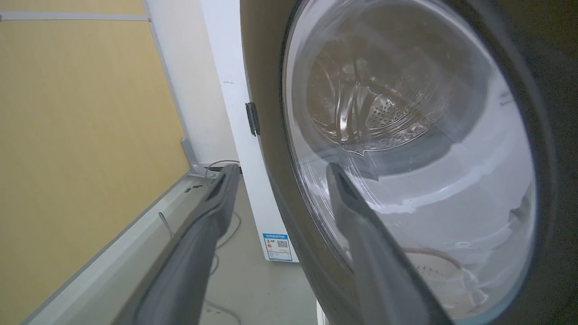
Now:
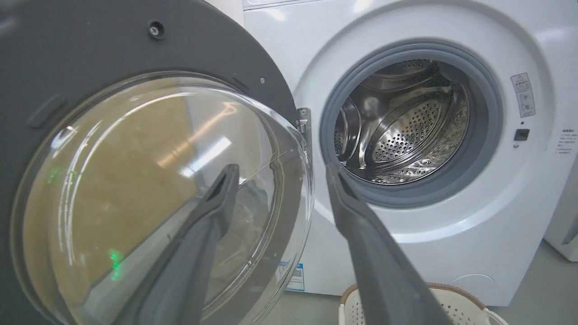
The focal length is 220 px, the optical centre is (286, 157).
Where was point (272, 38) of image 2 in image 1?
out of view
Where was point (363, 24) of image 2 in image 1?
out of view
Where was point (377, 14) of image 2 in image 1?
out of view
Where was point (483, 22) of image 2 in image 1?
out of view
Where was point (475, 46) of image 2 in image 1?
out of view
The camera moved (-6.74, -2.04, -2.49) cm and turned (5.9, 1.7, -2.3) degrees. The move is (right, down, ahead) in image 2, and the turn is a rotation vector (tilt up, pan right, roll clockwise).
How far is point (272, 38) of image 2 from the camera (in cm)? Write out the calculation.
In image 1: out of view, so can't triangulate
Estimated depth ≈ 38.9 cm
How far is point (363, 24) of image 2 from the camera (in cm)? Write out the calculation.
In image 1: out of view, so can't triangulate
Estimated depth ≈ 36.7 cm
